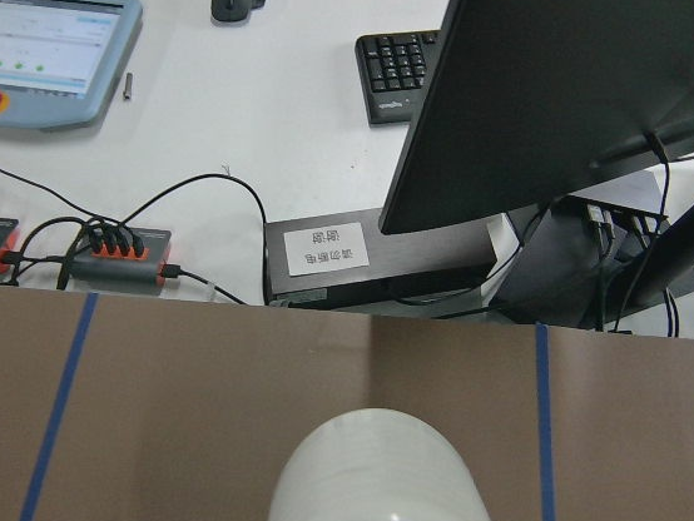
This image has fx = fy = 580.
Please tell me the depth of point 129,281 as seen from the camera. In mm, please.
607 mm
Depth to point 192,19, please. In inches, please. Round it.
31 in
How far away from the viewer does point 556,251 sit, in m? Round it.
0.62 m
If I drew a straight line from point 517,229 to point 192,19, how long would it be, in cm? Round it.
53 cm
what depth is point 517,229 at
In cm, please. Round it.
67 cm
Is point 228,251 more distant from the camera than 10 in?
yep
